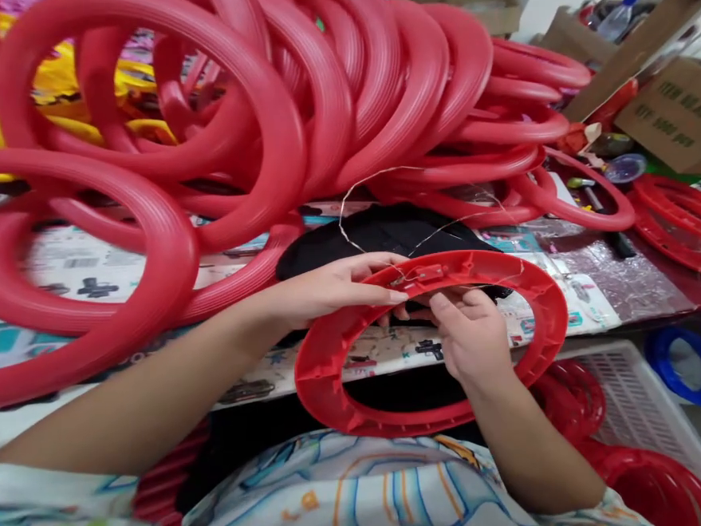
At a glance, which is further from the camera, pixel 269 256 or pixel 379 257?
pixel 269 256

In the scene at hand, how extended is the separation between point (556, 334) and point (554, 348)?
28 millimetres

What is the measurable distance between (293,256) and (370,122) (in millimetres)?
208

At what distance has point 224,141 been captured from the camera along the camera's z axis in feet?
1.002

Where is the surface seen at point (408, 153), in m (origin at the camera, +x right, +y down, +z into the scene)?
(0.062, -0.154, 0.272)

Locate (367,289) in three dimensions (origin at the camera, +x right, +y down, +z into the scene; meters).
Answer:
(0.013, 0.026, 0.191)

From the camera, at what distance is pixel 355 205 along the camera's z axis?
0.392 meters

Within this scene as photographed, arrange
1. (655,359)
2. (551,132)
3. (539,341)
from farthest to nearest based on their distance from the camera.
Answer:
(655,359) > (551,132) > (539,341)

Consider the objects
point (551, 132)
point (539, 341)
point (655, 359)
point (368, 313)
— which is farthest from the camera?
point (655, 359)

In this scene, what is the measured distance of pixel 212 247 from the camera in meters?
0.314

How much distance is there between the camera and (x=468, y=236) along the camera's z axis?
33.7 cm

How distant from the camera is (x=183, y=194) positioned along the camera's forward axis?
1.206 ft

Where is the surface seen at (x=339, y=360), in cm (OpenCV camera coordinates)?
(-0.9, 11.5, 23.1)

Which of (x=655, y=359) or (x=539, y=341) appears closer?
(x=539, y=341)

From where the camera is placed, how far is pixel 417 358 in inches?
10.53

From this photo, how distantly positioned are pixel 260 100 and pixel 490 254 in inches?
10.85

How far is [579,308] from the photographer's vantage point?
0.988 ft

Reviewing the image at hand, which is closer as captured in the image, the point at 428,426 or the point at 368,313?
the point at 368,313

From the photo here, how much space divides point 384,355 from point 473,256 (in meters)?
0.168

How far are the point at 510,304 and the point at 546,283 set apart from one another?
86 millimetres

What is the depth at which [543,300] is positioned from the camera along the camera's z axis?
0.774 feet

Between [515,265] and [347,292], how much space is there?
0.156m

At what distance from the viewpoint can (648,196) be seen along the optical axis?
39.1 centimetres
